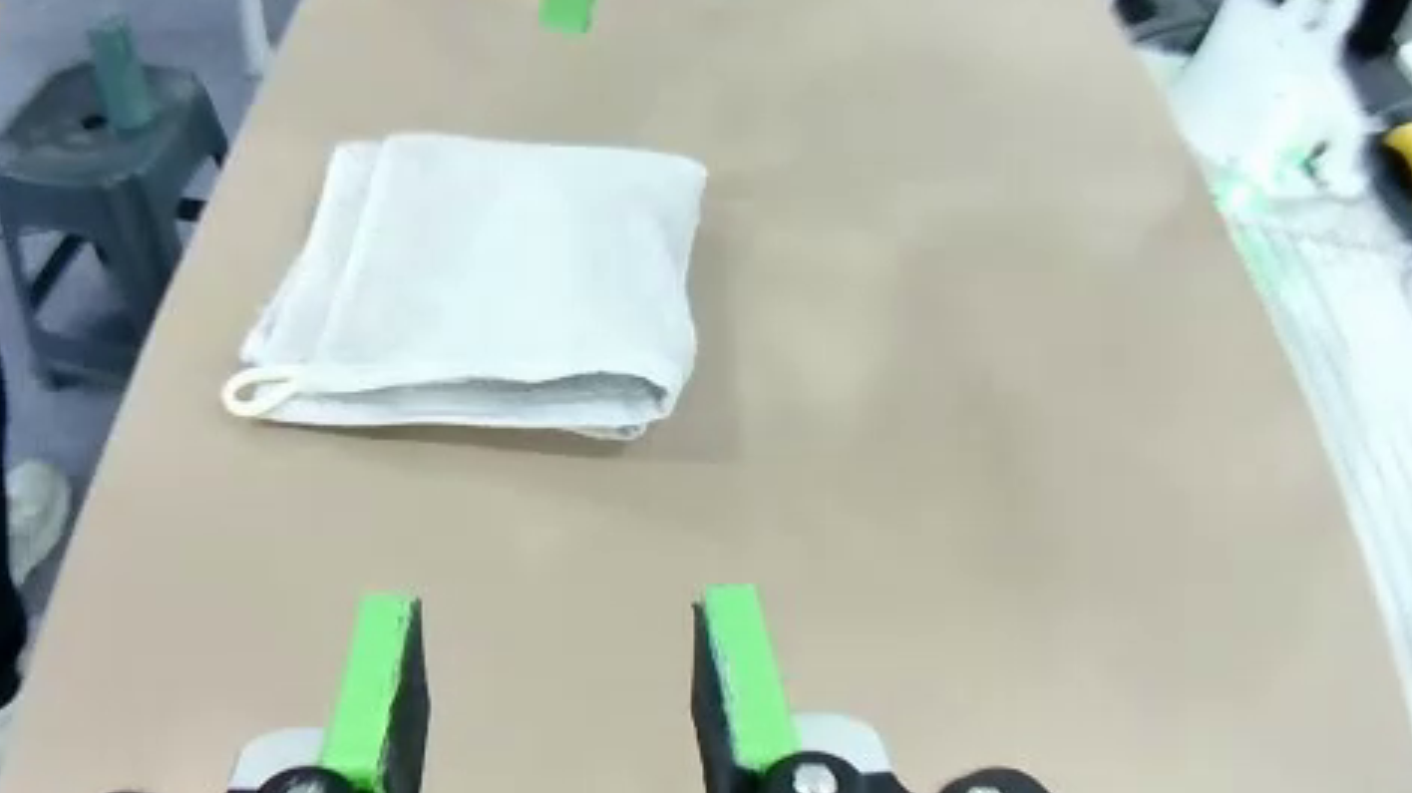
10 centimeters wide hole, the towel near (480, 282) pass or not No.
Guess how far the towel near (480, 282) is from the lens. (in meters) About 0.521 meters.
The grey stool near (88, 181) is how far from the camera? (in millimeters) Approximately 1268 millimeters.
